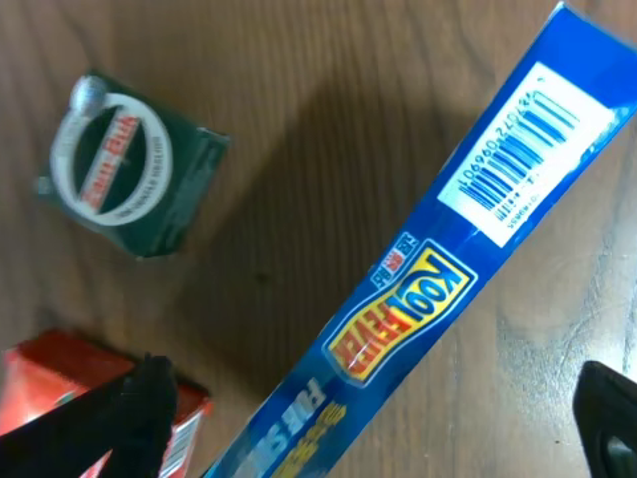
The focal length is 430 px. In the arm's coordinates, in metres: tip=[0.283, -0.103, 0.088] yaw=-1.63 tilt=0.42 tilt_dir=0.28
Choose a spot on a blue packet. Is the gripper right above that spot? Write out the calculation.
Blue packet: pixel (583, 80)
Spot straight below the gripper: (373, 395)
Gap right in the image ≈ 0.042 m
Gap up in the image ≈ 0.067 m
Image right, in the arm's axes = (cos(yaw), sin(yaw)) = (cos(-1.63), sin(-1.63)) = (-0.059, -0.998)
Image up, in the arm's axes = (-sin(yaw), cos(yaw)) = (0.998, -0.059)
Move = gap right × image right + gap up × image up = 0.042 × (-0.059, -0.998) + 0.067 × (0.998, -0.059) = (0.064, -0.046) m
Target = tip + move = (0.283, -0.103) + (0.064, -0.046) = (0.347, -0.149) m
Distance to move = √(0.064² + (-0.046)²) = 0.079 m
Lined up (within 0.02 m)? 0.079 ≥ 0.02, so no
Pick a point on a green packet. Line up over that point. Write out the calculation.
Green packet: pixel (126, 177)
Spot straight below the gripper: (373, 395)
Gap right in the image ≈ -0.118 m
Gap up in the image ≈ 0.058 m
Image right, in the arm's axes = (cos(yaw), sin(yaw)) = (cos(-1.63), sin(-1.63)) = (-0.059, -0.998)
Image up, in the arm's axes = (-sin(yaw), cos(yaw)) = (0.998, -0.059)
Move = gap right × image right + gap up × image up = -0.118 × (-0.059, -0.998) + 0.058 × (0.998, -0.059) = (0.065, 0.114) m
Target = tip + move = (0.283, -0.103) + (0.065, 0.114) = (0.348, 0.011) m
Distance to move = √(0.065² + 0.114²) = 0.131 m
Lined up before moving (within 0.02 m)? 0.131 ≥ 0.02, so no
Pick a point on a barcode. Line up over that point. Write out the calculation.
Barcode: pixel (551, 121)
Spot straight below the gripper: (373, 395)
Gap right in the image ≈ 0.036 m
Gap up in the image ≈ 0.058 m
Image right, in the arm's axes = (cos(yaw), sin(yaw)) = (cos(-1.63), sin(-1.63)) = (-0.059, -0.998)
Image up, in the arm's axes = (-sin(yaw), cos(yaw)) = (0.998, -0.059)
Move = gap right × image right + gap up × image up = 0.036 × (-0.059, -0.998) + 0.058 × (0.998, -0.059) = (0.056, -0.039) m
Target = tip + move = (0.283, -0.103) + (0.056, -0.039) = (0.339, -0.142) m
Distance to move = √(0.056² + (-0.039)²) = 0.068 m
Lined up before moving (within 0.02 m)? 0.068 ≥ 0.02, so no
